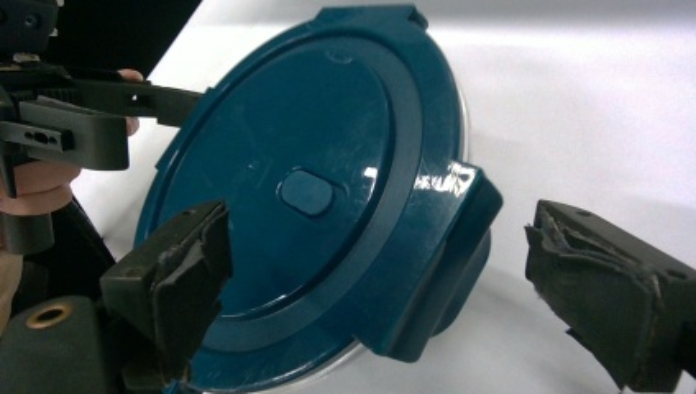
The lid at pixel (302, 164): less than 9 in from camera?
yes
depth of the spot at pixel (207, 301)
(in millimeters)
76 mm
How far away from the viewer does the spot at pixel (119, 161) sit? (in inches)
5.7 in
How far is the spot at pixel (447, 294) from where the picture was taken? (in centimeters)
9.0 cm
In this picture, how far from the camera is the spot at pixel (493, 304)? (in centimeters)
13.5 cm
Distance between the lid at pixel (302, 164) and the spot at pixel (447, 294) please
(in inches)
2.3 in
